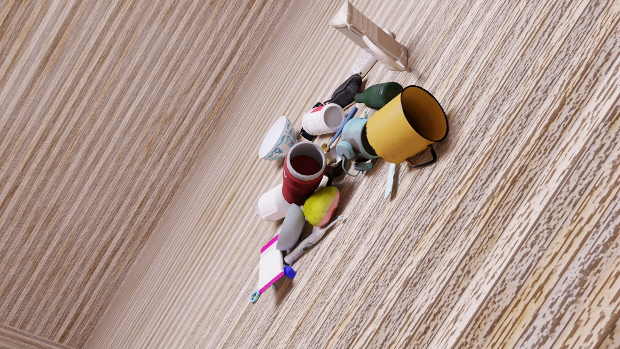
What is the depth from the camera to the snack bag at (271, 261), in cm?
97.7
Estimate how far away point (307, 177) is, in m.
0.90
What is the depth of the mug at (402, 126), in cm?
72.7
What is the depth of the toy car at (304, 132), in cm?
122.7
